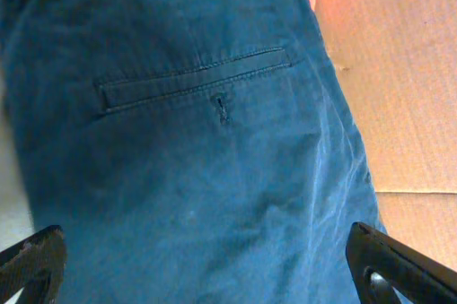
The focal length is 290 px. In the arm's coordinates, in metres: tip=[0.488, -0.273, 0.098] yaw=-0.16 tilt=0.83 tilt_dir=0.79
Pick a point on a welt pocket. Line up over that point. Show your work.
Welt pocket: pixel (123, 93)
Where the gripper would land: (142, 233)
Error right in the image ≈ -0.014 m
Error up in the image ≈ 0.069 m
Image right, in the arm's axes = (cos(yaw), sin(yaw)) = (cos(-0.16), sin(-0.16)) = (0.987, -0.159)
Image up, in the arm's axes = (-sin(yaw), cos(yaw)) = (0.159, 0.987)
Move = error right × image right + error up × image up = -0.014 × (0.987, -0.159) + 0.069 × (0.159, 0.987) = (-0.003, 0.070) m
Target = tip + move = (0.488, -0.273) + (-0.003, 0.070) = (0.485, -0.203) m
Length of the move = √((-0.003)² + 0.070²) = 0.070 m
Lined up already (within 0.02 m)? 0.070 ≥ 0.02, so no
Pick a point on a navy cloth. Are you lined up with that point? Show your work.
Navy cloth: pixel (189, 142)
Where the gripper would land: (142, 233)
Error right in the image ≈ 0.027 m
Error up in the image ≈ 0.049 m
Image right, in the arm's axes = (cos(yaw), sin(yaw)) = (cos(-0.16), sin(-0.16)) = (0.987, -0.159)
Image up, in the arm's axes = (-sin(yaw), cos(yaw)) = (0.159, 0.987)
Move = error right × image right + error up × image up = 0.027 × (0.987, -0.159) + 0.049 × (0.159, 0.987) = (0.034, 0.044) m
Target = tip + move = (0.488, -0.273) + (0.034, 0.044) = (0.522, -0.229) m
Length of the move = √(0.034² + 0.044²) = 0.056 m
Lined up (within 0.02 m)? 0.056 ≥ 0.02, so no
